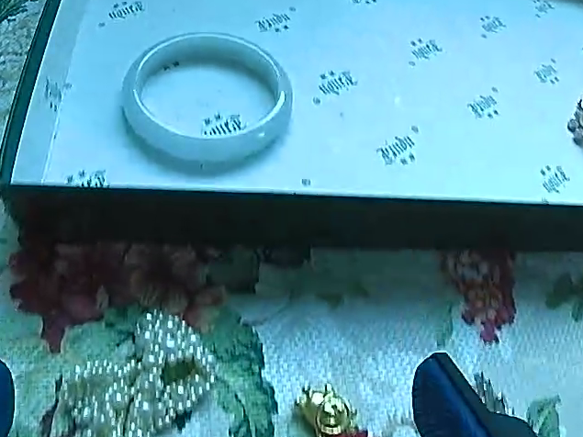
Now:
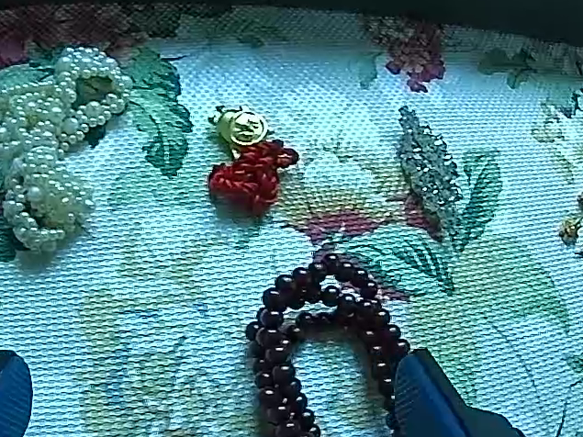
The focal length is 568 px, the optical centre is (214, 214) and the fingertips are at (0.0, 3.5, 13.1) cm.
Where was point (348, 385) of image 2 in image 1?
out of view
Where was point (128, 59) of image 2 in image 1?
[207, 323]
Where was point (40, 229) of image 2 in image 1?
out of view
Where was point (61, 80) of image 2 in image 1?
[146, 368]
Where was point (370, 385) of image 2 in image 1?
out of view
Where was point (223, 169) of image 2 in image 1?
out of view
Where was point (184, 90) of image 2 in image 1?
[267, 363]
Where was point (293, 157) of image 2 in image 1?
out of view
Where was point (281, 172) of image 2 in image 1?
out of view
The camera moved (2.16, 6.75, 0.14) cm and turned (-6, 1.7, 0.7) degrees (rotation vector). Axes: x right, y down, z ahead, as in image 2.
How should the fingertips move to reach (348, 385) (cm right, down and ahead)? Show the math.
In image 1: out of view, so can't triangulate
Depth ≈ 13.8 cm
Right of the camera ≈ 3.4 cm
Down from the camera ≈ 4.4 cm
From the fingertips = (right, down, depth) - fingertips = (3.4, 4.4, 13.8) - (0.0, 3.5, 13.1) = (3.4, 0.9, 0.7) cm
Is that point where the fingertips would close? maybe
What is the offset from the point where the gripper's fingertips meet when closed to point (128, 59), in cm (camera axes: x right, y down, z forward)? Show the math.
In image 1: (207, 323)
Lens distortion: small
Without the rotation = (207, 323) rotated by (6, -1.7, -0.7) degrees = (191, 263)
Disparity in y = 263 - 59 = 204 px
Pixels from centre = 263 - 214 = 49 px
Depth = (focal length × move down - pixels from centre × move ahead) / disparity = (568 × 6.75 - 49 × 0.14) / 204 = (3834 - 6.86) / 204 = 3827.14 / 204 = 18.8 cm
Right of the camera ≈ -2.9 cm
Down from the camera ≈ -5.3 cm
From the fingertips = (right, down, depth) - fingertips = (-2.9, -5.3, 18.8) - (0.0, 3.5, 13.1) = (-2.9, -8.8, 5.7) cm
Is that point where the fingertips would close? no
